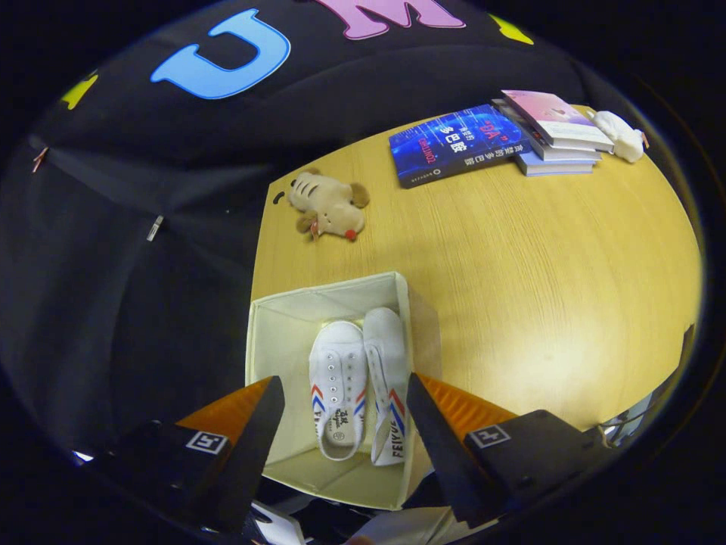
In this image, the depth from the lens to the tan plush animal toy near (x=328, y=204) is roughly 0.448 meters.
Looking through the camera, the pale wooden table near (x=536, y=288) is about 0.286 meters away.
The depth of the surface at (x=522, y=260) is 0.309 meters.
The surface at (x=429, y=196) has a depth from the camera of 0.424 meters.
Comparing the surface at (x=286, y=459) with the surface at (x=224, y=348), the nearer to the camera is the surface at (x=286, y=459).
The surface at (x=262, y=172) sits 0.711 meters from the camera.
